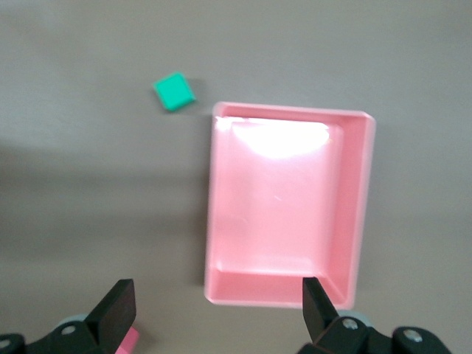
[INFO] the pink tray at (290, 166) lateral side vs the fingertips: right
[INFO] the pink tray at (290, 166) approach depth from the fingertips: 382 mm
